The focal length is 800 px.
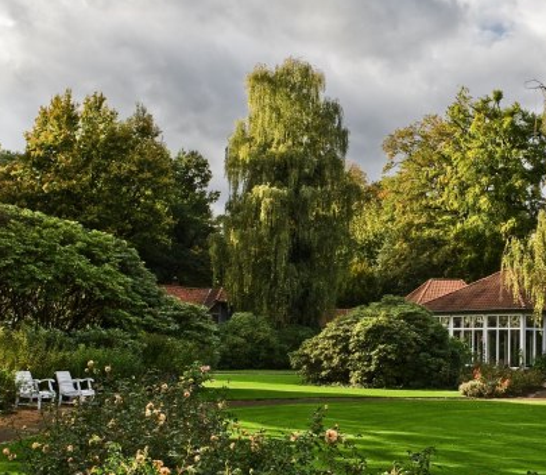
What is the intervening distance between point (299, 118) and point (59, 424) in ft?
101

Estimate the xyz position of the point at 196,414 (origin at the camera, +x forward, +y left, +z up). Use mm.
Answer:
(6554, 631, -1452)

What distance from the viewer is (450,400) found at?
19469 mm

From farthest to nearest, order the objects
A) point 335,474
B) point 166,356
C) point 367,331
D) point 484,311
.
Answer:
point 484,311
point 367,331
point 166,356
point 335,474

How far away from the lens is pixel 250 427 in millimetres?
12179

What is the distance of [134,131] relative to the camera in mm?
40816

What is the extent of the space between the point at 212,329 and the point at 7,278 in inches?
249

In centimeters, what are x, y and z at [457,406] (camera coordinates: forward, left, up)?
(1710, -394, -361)

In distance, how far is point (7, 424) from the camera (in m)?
12.5

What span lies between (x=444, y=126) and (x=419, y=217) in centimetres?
573

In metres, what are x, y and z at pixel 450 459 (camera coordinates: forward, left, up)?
(9.37, -2.08, -2.59)

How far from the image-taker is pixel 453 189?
42.2m

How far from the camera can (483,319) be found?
35.8m

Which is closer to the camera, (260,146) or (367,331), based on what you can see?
(367,331)

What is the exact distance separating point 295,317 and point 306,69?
38.2ft

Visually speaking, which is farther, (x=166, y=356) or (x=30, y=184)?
(x=30, y=184)

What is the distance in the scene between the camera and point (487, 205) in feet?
131

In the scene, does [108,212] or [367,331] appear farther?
[108,212]

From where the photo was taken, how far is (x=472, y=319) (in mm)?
36185

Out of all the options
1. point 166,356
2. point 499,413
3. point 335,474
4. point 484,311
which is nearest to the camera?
point 335,474

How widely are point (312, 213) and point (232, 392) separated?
17.0 meters

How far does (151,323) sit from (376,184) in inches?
1422

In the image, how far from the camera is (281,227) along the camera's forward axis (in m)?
34.6
